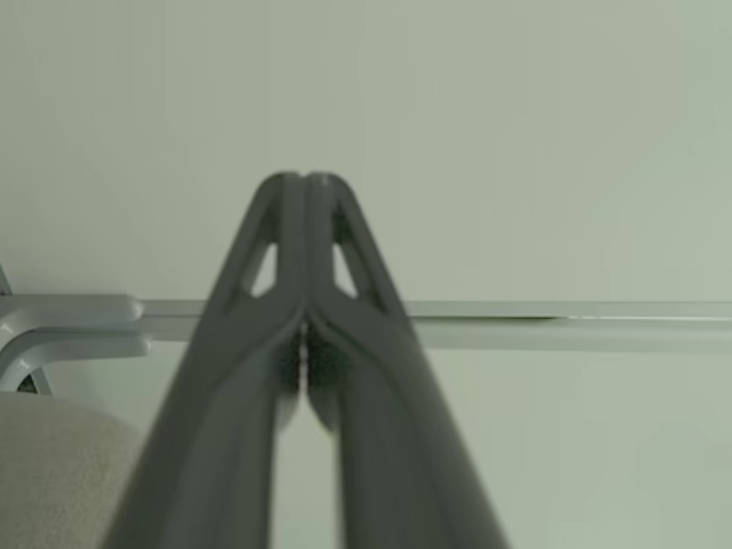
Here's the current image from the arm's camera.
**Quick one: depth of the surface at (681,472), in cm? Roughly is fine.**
115 centimeters.

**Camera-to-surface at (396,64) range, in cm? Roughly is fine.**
70 centimeters.

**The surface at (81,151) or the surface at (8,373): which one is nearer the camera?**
The surface at (81,151).

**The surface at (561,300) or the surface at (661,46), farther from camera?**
The surface at (561,300).

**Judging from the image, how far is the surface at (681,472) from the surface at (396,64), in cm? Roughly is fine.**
76 centimeters.

